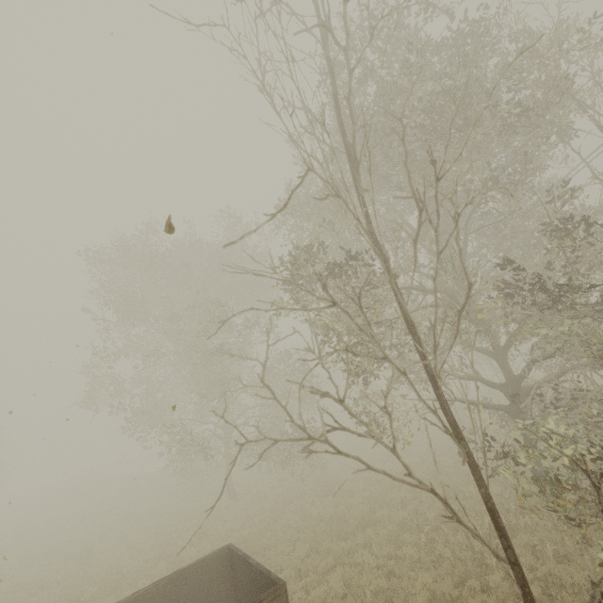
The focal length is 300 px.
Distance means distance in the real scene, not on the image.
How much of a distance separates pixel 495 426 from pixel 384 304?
1735 centimetres

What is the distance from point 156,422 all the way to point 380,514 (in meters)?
14.0

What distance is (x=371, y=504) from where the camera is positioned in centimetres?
1314

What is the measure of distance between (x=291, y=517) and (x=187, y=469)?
10.2 meters

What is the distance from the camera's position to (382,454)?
20.8m

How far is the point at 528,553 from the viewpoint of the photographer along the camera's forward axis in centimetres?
791

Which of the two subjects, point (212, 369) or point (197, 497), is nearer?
point (212, 369)

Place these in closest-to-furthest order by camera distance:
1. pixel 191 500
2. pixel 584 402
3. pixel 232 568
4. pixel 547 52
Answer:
pixel 232 568 < pixel 547 52 < pixel 584 402 < pixel 191 500

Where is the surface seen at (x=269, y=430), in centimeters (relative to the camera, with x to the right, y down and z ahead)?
(-206, 839, 1967)

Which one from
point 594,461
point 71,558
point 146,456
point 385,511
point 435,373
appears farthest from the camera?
point 146,456

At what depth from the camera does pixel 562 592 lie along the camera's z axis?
6395mm

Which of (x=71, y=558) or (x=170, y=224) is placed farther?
(x=71, y=558)

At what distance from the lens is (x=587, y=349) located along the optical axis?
24.6ft

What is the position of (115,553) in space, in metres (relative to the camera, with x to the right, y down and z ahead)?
(-8.79, 11.90, 14.23)

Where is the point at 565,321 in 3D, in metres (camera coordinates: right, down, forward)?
(5.94, 0.46, 6.78)

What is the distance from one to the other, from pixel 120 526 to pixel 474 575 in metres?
20.5

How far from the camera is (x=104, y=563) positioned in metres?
13.7

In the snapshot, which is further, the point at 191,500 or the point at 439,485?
the point at 191,500

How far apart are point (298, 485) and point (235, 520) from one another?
3.84 meters

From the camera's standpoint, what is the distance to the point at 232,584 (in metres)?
7.20

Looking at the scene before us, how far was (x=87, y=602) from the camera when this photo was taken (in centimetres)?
1122

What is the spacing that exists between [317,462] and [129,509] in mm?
16159
